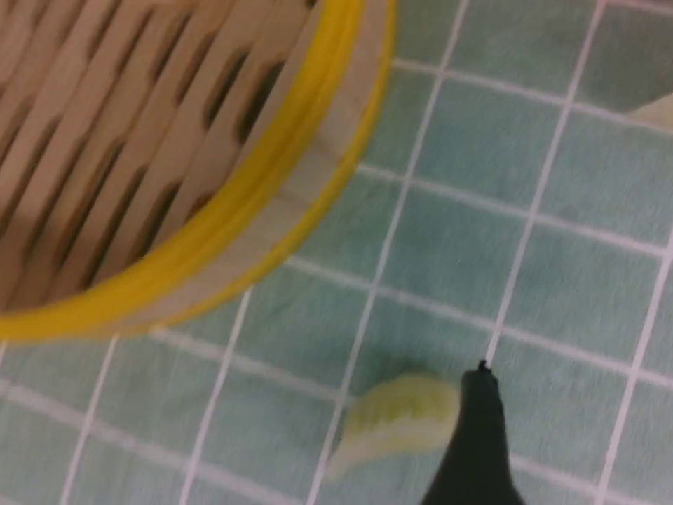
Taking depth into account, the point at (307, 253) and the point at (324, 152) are 48 mm apart.
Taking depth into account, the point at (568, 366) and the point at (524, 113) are 94 mm apart.
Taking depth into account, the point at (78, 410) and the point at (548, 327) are 190 mm apart.
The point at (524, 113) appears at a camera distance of 232 mm.
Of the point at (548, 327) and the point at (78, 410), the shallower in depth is the point at (548, 327).
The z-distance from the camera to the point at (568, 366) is 219 mm.
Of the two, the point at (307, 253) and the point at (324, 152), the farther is the point at (307, 253).
